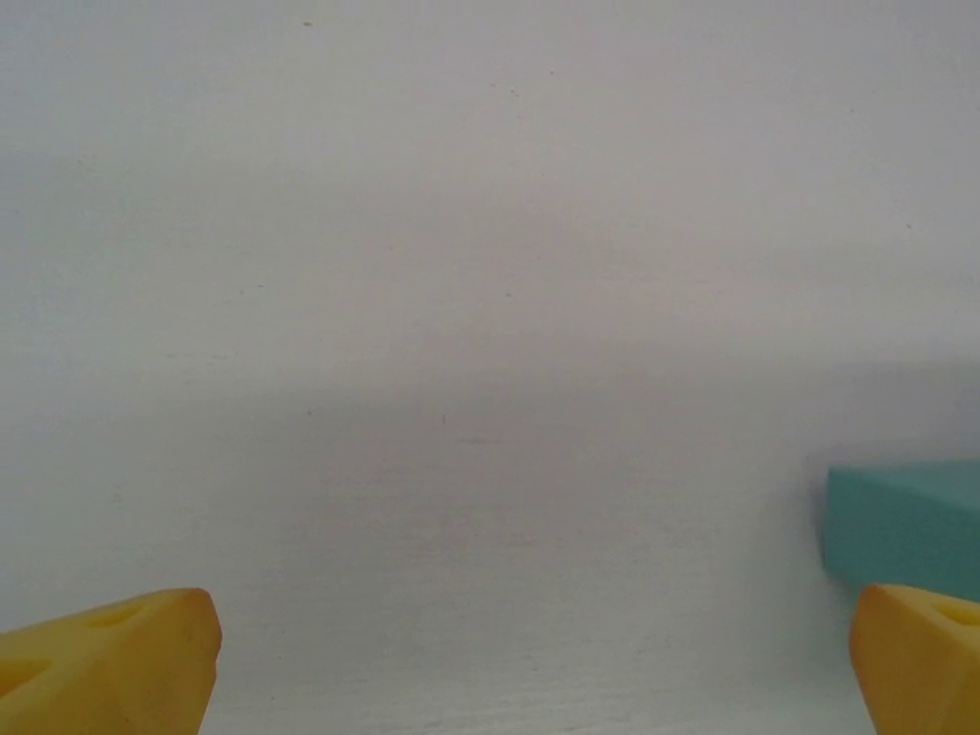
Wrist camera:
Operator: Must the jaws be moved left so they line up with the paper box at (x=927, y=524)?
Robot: no
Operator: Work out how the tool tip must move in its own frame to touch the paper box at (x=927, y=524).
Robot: 12.5 centimetres to the right, 5.1 centimetres down and 8.8 centimetres forward
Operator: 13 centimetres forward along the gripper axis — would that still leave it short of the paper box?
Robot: no
